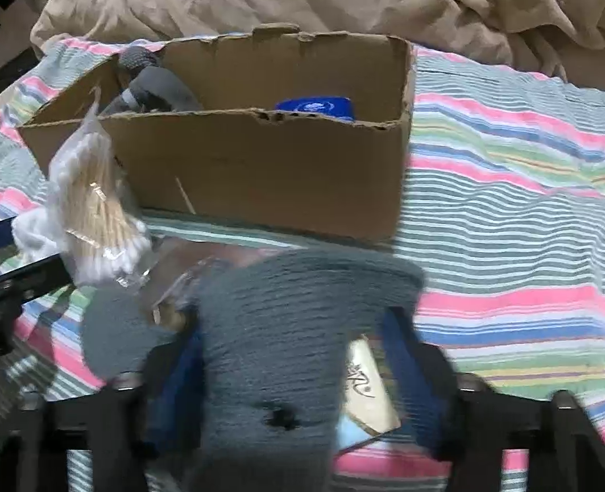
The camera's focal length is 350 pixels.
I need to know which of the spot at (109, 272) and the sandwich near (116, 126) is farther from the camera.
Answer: Not in this picture
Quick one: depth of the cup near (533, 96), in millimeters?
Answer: Not in view
